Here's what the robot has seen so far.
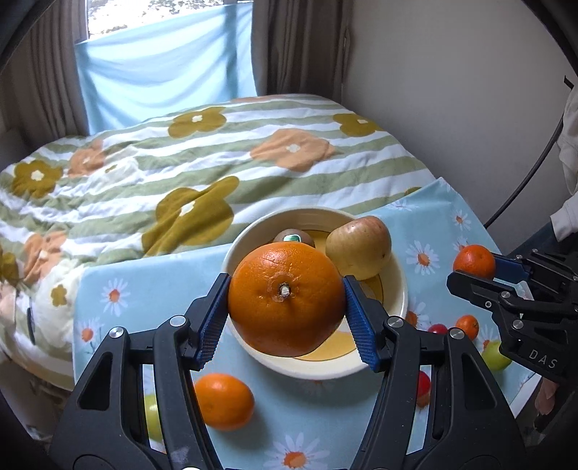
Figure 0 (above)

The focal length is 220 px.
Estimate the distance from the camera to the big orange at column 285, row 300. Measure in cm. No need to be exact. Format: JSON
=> {"value_cm": 8}
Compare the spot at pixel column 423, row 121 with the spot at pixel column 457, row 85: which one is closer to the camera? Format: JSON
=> {"value": "spot at pixel column 457, row 85"}
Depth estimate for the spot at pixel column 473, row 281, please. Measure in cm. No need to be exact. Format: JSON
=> {"value_cm": 10}
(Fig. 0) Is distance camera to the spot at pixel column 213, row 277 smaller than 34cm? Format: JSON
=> {"value": true}
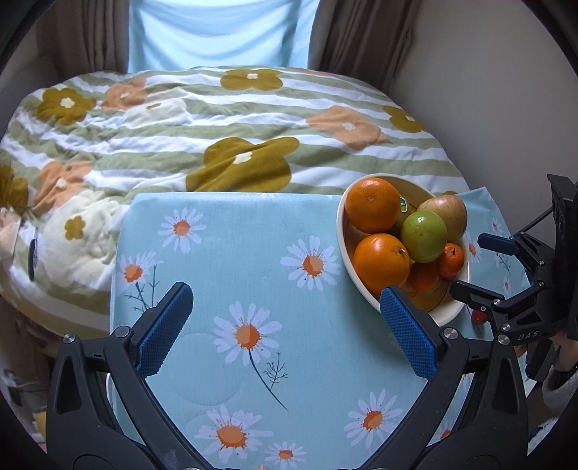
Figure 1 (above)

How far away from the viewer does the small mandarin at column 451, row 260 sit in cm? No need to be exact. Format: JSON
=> {"value_cm": 19}
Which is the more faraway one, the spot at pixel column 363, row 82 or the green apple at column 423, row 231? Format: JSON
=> {"value": "spot at pixel column 363, row 82"}
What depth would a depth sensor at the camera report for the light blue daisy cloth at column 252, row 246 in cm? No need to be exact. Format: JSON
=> {"value_cm": 22}
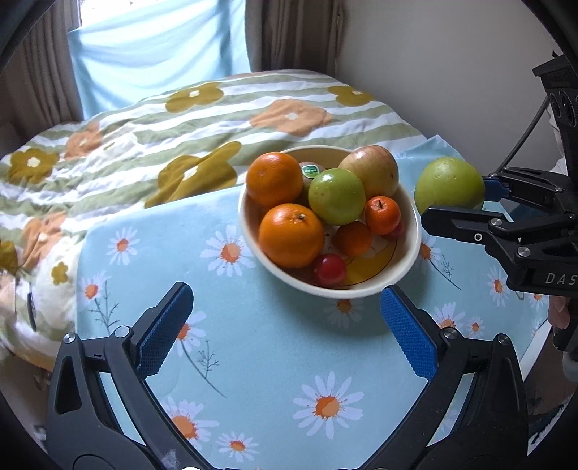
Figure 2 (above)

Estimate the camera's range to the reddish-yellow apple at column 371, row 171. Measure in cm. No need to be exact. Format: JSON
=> {"value_cm": 21}
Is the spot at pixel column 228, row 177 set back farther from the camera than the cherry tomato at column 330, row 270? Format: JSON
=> {"value": true}
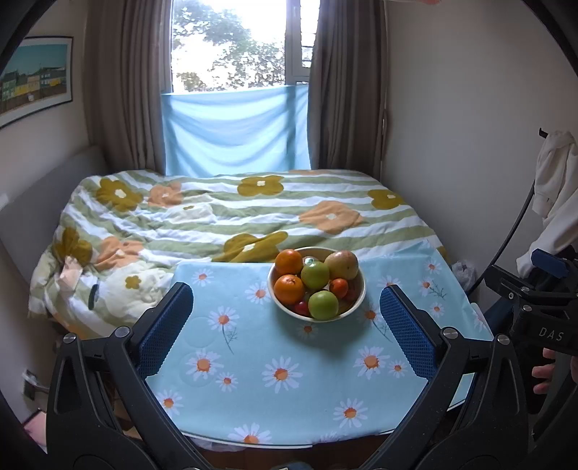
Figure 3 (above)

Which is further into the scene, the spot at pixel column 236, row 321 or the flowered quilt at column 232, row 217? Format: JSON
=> {"value": "flowered quilt at column 232, row 217"}
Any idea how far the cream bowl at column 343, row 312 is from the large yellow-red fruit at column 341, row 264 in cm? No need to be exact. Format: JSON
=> {"value_cm": 9}
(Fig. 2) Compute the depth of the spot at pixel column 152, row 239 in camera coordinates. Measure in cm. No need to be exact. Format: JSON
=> {"value_cm": 23}
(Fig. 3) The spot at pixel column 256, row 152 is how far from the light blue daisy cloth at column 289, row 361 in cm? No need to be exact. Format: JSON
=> {"value_cm": 151}
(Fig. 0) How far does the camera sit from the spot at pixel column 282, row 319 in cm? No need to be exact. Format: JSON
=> {"value_cm": 8}
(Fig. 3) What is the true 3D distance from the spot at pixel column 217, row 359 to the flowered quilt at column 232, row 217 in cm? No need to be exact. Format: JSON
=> {"value_cm": 76}
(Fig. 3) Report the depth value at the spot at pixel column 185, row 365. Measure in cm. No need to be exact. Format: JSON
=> {"value_cm": 29}
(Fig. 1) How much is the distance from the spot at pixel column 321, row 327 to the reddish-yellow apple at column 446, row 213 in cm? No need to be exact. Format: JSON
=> {"value_cm": 18}
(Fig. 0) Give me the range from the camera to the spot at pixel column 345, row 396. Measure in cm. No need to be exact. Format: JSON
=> {"value_cm": 16}
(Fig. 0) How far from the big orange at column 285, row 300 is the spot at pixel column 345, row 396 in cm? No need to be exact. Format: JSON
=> {"value_cm": 18}
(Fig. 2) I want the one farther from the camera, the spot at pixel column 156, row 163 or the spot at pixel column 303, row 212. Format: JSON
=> {"value": "spot at pixel column 156, row 163"}
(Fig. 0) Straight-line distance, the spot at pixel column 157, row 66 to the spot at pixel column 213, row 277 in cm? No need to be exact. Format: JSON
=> {"value_cm": 133}
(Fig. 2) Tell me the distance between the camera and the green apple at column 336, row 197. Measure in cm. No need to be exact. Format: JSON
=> {"value_cm": 19}
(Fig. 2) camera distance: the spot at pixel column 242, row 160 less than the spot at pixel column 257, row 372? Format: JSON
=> {"value": false}
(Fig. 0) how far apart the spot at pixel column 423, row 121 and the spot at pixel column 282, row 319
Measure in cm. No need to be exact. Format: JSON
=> {"value_cm": 104}
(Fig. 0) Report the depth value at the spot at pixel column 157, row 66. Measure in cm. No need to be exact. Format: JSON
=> {"value_cm": 89}
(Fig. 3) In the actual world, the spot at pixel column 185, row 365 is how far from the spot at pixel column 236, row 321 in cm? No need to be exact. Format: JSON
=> {"value_cm": 13}
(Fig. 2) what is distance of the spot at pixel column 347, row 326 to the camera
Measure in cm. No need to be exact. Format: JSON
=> {"value_cm": 19}
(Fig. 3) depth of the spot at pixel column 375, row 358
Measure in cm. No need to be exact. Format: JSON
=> {"value_cm": 31}
